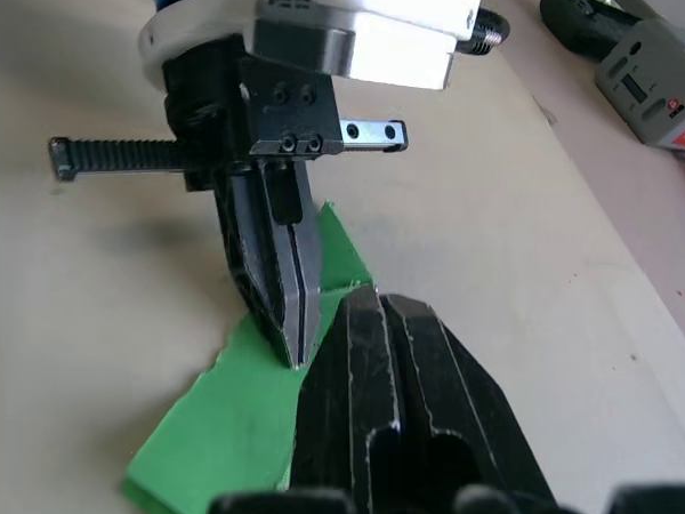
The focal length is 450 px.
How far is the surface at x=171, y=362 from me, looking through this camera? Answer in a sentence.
The camera is separated from the surface at x=171, y=362 by 145mm.
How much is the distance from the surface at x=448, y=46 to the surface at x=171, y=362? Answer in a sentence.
A string stretched from the surface at x=448, y=46 to the surface at x=171, y=362 would measure 123mm.
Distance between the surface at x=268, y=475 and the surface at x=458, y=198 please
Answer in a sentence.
The direct distance between the surface at x=268, y=475 and the surface at x=458, y=198 works out to 168mm.
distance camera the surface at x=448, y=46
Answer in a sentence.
Along the camera's viewing axis, the surface at x=448, y=46 is 103mm out.
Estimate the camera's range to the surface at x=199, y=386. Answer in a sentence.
Along the camera's viewing axis, the surface at x=199, y=386 is 146mm out.
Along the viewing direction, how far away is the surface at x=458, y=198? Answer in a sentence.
The z-distance from the camera to the surface at x=458, y=198 is 244mm.
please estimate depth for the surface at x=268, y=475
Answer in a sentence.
The surface at x=268, y=475 appears at a camera distance of 140mm.
